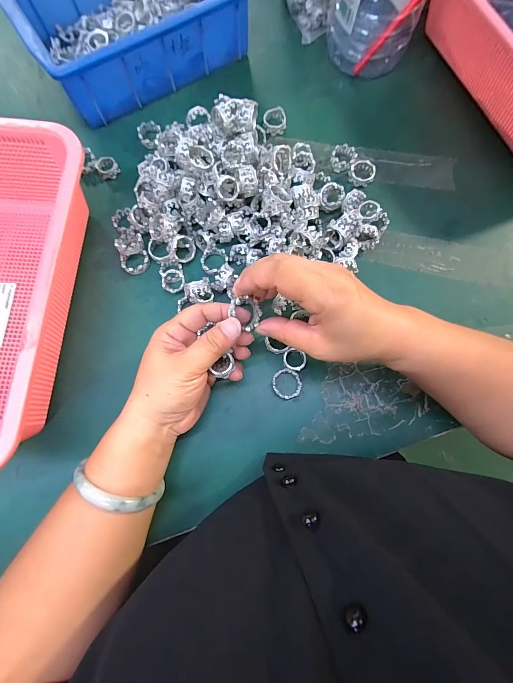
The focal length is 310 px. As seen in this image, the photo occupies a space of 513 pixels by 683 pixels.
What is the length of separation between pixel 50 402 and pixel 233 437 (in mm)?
175

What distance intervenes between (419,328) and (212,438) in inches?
7.85

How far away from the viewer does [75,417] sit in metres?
0.306

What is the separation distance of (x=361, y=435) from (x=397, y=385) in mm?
60

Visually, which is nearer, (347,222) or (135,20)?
(347,222)

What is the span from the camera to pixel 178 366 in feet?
0.752

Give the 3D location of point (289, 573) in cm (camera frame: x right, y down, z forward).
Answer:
(1.7, 12.1, 16.3)

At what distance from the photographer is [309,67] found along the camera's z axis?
39.5 cm

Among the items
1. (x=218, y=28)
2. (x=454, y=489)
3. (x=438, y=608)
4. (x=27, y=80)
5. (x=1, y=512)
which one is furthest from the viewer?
(x=27, y=80)

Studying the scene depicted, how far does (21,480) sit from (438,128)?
57.9 centimetres

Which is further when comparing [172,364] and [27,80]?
[27,80]

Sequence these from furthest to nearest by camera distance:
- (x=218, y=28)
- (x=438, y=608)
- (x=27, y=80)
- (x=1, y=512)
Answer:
1. (x=27, y=80)
2. (x=218, y=28)
3. (x=1, y=512)
4. (x=438, y=608)

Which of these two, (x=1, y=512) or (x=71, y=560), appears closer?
(x=71, y=560)

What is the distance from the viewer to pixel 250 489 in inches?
9.27

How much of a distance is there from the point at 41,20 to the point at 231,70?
0.235 m

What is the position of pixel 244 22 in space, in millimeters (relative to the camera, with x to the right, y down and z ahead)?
(-14, -366, 359)

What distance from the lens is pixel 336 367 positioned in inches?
12.19

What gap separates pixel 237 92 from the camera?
393 mm

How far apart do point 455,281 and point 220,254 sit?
250 mm

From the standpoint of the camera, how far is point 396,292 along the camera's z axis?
33.3 cm

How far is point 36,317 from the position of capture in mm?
233

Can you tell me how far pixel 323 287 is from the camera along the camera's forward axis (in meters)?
0.203

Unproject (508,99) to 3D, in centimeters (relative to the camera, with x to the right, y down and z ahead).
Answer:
(26.3, -25.2, 32.7)
